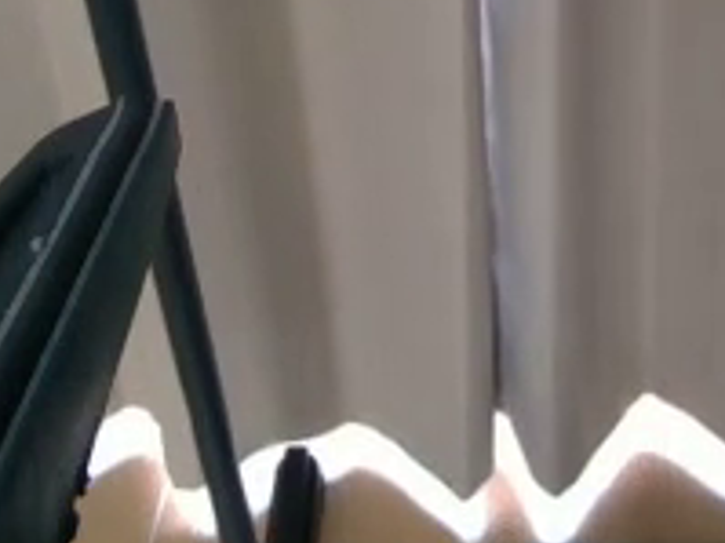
- Determine whether point (715, 125) is located at a distance greater than 430 mm from the camera. Write 1 for yes and 0 for no.
- 1
- Give me the range from the camera to point (679, 184). No need to be exact. Reply in plain English.
- 827 mm from the camera.
- Say how far point (679, 184) is from point (220, 136). No need to be exact. Reply in plain English.
- Somewhere around 319 mm.
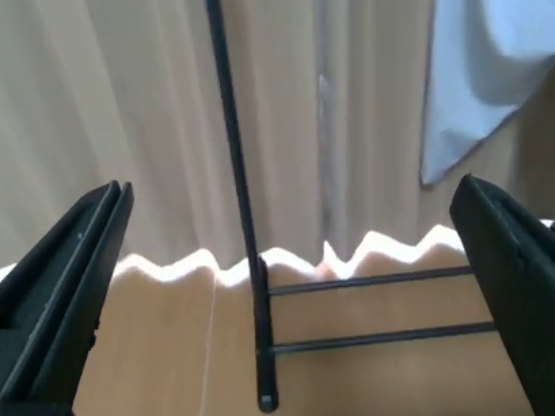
- Determine whether point (490, 248) is located at a distance greater than 78 mm from the camera. Write 1 for yes and 0 for no.
- 1
- Give me the range from the camera to point (238, 259). No need to be exact. Reply in plain English.
- 1126 mm from the camera.
- Say how far point (148, 111) is from point (160, 301). No need to be exact. Reply in plain English.
- Somewhere around 470 mm.
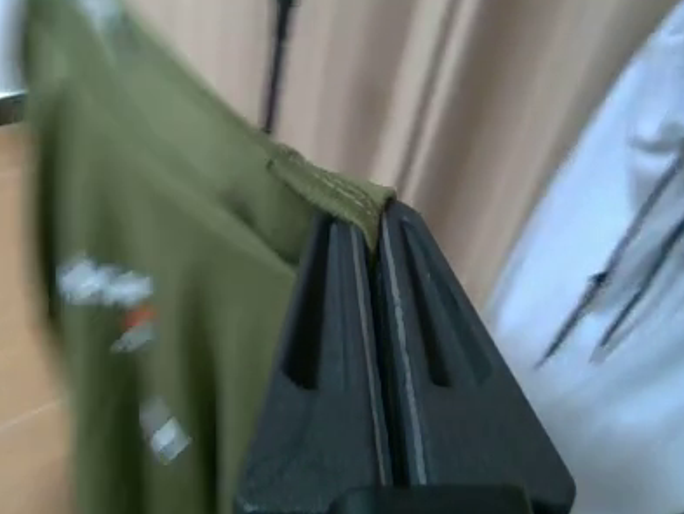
- Determine whether point (16, 366) is located at a distance greater than 500 mm from the camera. Write 1 for yes and 0 for no.
- 1
- Give me the range from the camera to point (46, 426). No need to be exact. Reply in plain English.
- 1090 mm from the camera.
- Say how far point (338, 161) is from point (623, 453). No need to be exact. Reply in plain English.
- Somewhere around 721 mm.
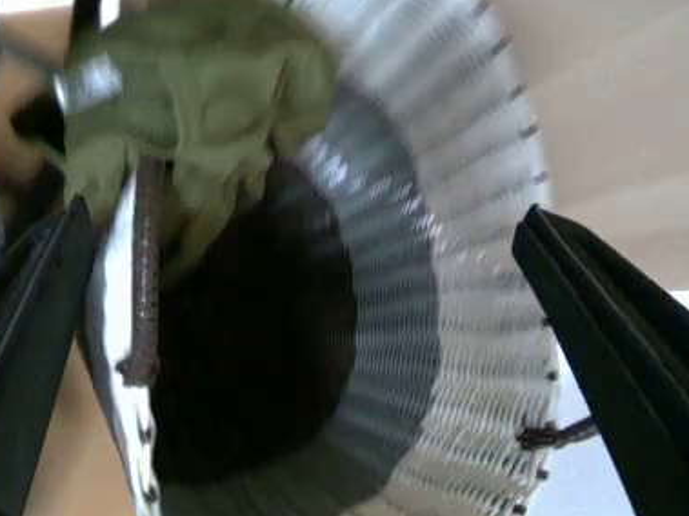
- Determine whether point (220, 79) is located at a distance greater than 200 mm from the camera. Write 1 for yes and 0 for no.
- 1
- Give me the range from the camera to point (35, 122). No need to be exact. Reply in plain English.
- 395 mm from the camera.
- Say how far point (86, 99) is from point (35, 122). No need to be exact. Reply in plain English.
- Somewhere around 107 mm.
